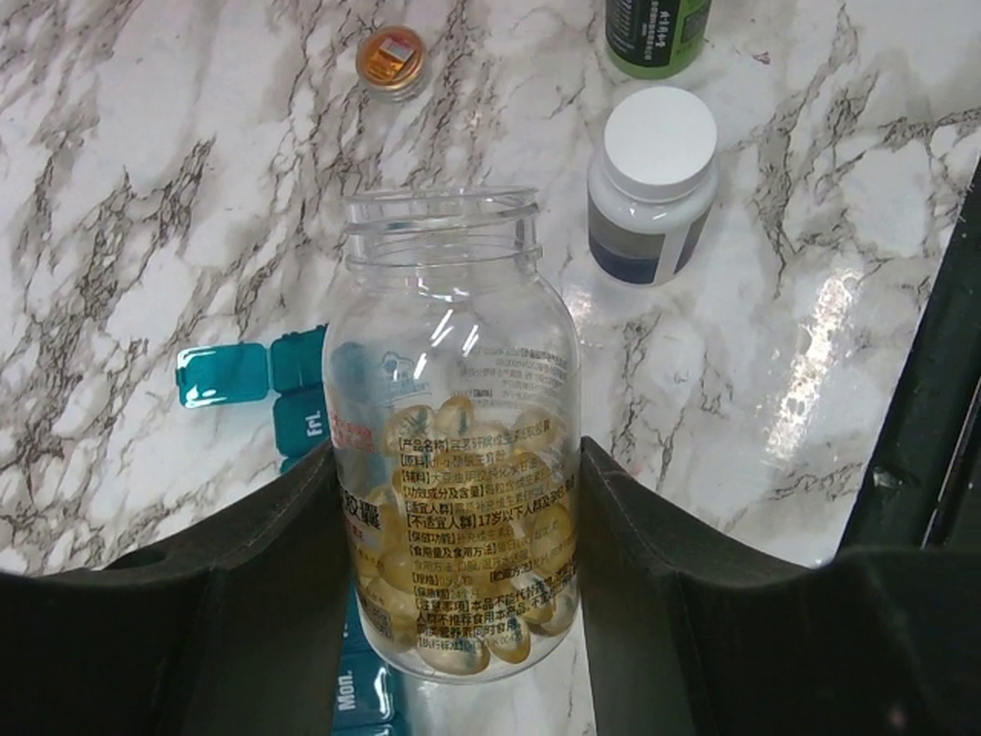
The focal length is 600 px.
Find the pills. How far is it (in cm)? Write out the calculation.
Pixel: (460, 591)
Opposite edges: (353, 538), (575, 535)
Apparent size = √((575 - 353)² + (538 - 535)²) = 222 px
Actual size ≈ 4.4 cm
Depth = focal length · actual size / apparent size = 600 · 4.4 / 222 = 11.9 cm
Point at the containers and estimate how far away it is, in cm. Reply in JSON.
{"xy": [244, 371], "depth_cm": 28.0}
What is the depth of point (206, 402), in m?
0.273
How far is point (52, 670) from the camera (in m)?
0.049
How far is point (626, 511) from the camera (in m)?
0.095
